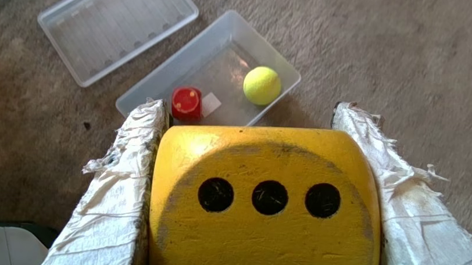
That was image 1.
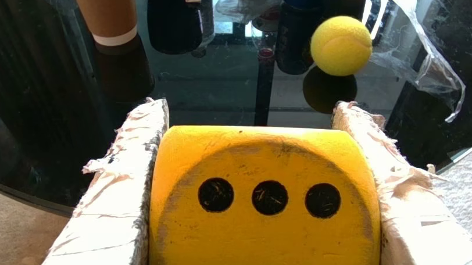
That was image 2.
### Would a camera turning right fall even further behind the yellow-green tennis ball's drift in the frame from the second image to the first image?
Yes.

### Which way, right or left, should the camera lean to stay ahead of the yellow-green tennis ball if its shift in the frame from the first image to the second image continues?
Right.

